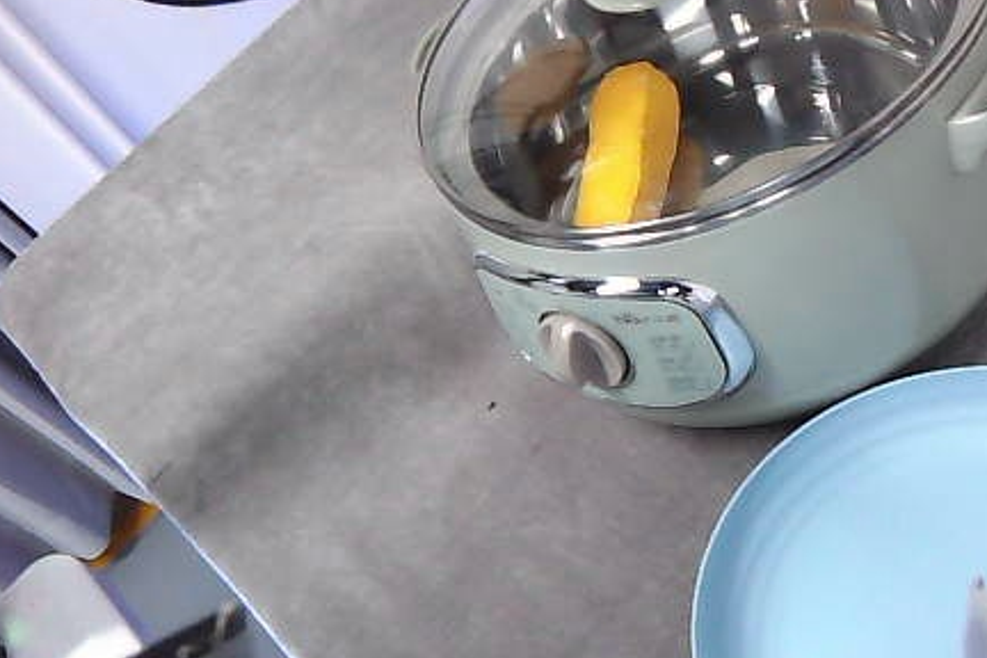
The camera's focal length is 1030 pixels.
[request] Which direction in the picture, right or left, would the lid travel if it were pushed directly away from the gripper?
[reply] right
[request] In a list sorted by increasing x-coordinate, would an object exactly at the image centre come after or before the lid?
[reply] before
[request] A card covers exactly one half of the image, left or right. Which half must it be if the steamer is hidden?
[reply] right
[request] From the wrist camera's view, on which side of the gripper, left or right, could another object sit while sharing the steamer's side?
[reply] right
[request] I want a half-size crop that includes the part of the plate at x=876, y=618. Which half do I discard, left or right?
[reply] left
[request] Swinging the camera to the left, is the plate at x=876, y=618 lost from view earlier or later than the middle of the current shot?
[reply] earlier
